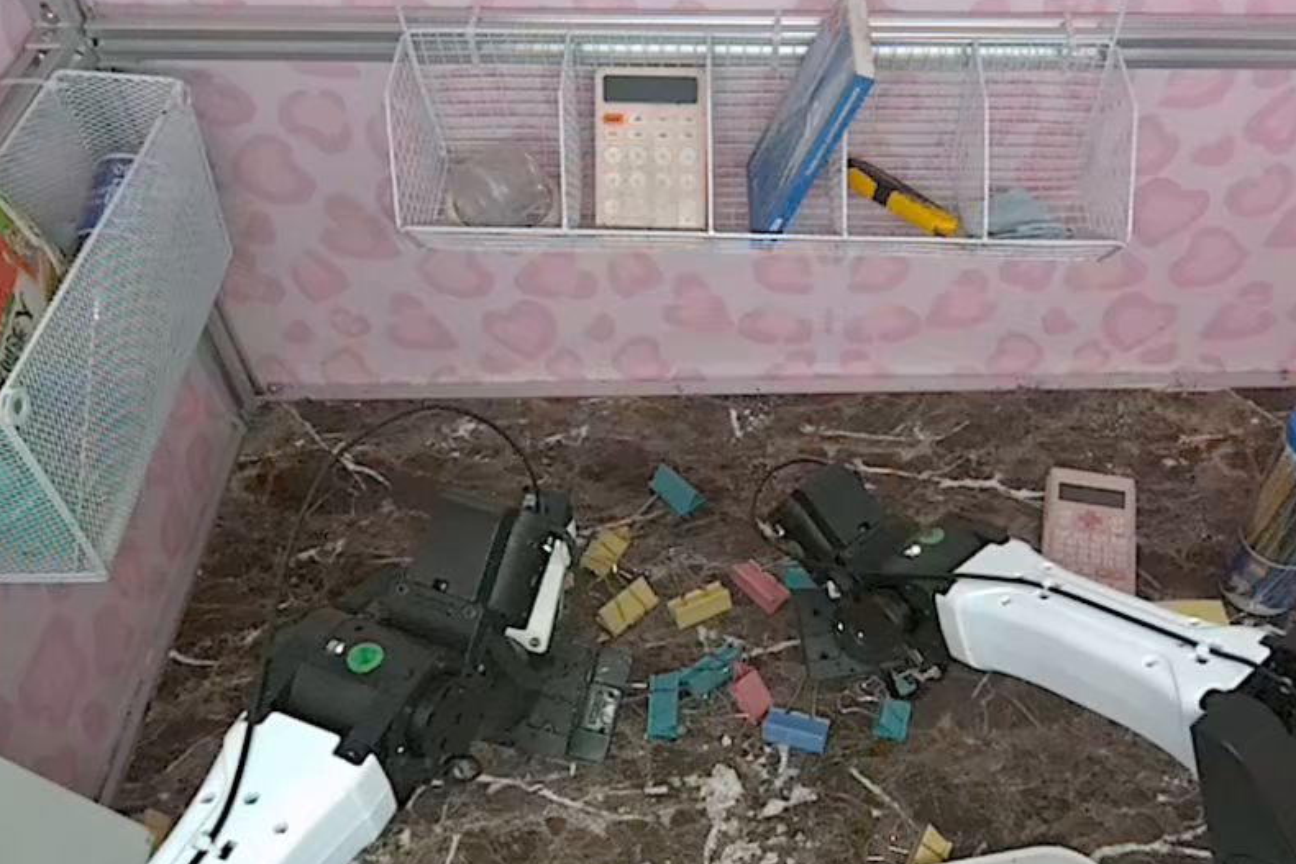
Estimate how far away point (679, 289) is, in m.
1.192
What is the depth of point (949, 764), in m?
0.968
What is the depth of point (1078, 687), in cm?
62.6
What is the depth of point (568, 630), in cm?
105.5
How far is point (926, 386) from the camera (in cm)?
126.1
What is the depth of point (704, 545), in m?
1.113
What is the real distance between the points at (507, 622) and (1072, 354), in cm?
80.7
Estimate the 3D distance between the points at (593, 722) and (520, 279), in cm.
58.7
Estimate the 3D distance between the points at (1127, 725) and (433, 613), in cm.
34.7
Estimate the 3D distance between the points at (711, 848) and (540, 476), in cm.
41.4
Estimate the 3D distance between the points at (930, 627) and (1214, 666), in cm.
17.0
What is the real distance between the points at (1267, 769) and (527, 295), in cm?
85.7
